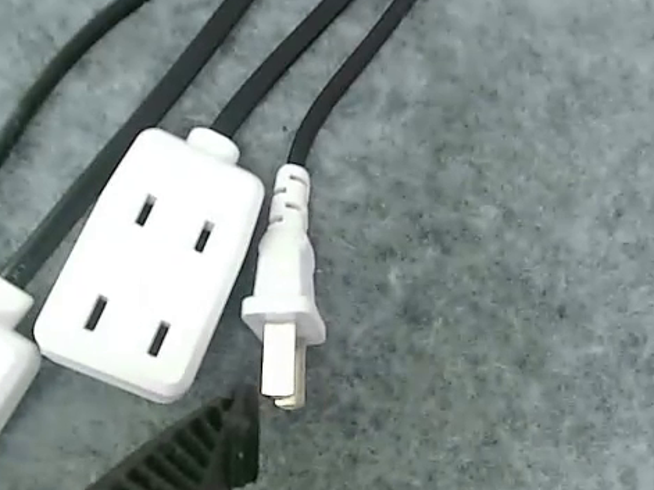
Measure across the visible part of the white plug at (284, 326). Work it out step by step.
True size: about 4.5 cm
Endpoints: (271, 203), (293, 409)
Size in the image = sqrt((293 - 271)^2 + (409 - 203)^2) = 207 px
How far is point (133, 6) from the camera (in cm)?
14.2
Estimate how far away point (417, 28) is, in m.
0.160
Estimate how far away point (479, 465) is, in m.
0.147
